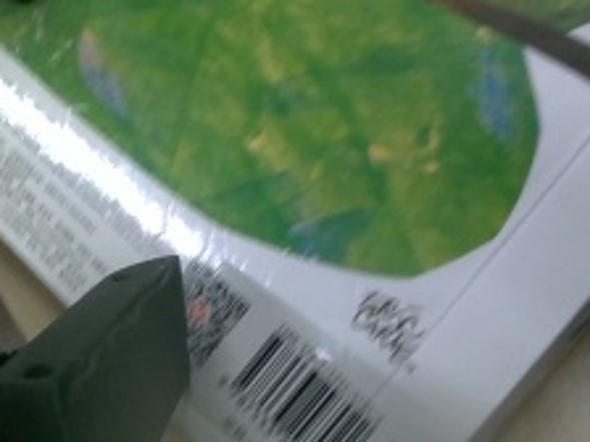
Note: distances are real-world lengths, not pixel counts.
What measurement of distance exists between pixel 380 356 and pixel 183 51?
6.2 centimetres

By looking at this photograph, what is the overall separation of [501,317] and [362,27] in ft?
0.159

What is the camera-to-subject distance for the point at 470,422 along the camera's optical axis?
0.246ft

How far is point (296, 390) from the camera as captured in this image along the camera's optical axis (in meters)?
0.093

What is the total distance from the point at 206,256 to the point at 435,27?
0.050 m

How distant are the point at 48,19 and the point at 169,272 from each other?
70 millimetres

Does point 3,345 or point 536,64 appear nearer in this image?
point 536,64

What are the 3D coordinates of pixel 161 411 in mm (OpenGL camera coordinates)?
(-19, -27, -82)

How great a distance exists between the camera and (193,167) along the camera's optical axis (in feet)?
0.321

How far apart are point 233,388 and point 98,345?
31 millimetres

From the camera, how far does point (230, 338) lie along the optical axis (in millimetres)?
93

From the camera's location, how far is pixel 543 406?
0.104 meters

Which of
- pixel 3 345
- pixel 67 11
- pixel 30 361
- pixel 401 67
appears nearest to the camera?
pixel 30 361

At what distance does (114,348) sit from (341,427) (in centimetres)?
3.4

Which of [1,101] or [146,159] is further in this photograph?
[1,101]

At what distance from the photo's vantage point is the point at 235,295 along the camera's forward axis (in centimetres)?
8.9

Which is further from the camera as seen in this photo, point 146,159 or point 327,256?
point 146,159

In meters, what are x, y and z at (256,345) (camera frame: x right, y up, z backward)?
(-0.006, -0.020, -0.093)

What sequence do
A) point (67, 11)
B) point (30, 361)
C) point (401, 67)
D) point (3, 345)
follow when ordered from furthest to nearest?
point (3, 345) → point (67, 11) → point (401, 67) → point (30, 361)

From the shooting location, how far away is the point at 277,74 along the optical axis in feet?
0.305

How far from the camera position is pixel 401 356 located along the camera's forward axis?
79 millimetres

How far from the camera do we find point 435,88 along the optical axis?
8.4 cm

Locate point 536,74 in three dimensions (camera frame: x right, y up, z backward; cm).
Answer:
(3.5, 2.1, -8.0)
